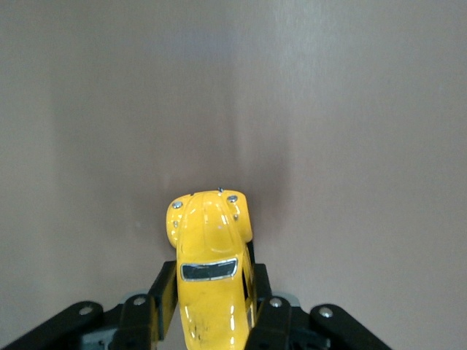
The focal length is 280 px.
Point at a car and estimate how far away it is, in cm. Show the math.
Position in the image: (209, 273)
Endpoints: (177, 277), (251, 265)
Apparent size = sqrt((251 - 177)^2 + (277 - 265)^2) = 75 px
Actual size ≈ 4.0 cm
Distance = focal length * actual size / apparent size = 280 * 4.0 / 75 = 14.9 cm
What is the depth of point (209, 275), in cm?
13.8
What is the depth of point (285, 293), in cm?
16.8
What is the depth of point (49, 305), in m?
0.182
